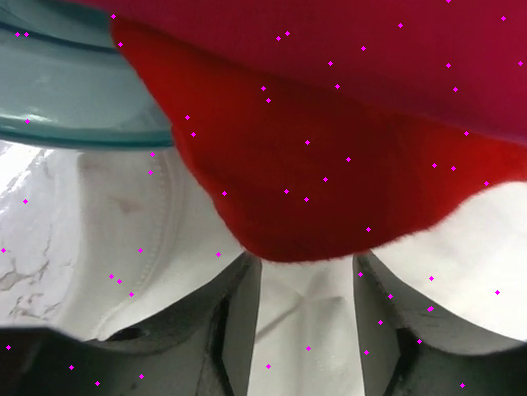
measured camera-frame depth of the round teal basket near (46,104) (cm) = 5.9
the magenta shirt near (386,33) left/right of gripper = right
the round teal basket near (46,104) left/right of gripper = left
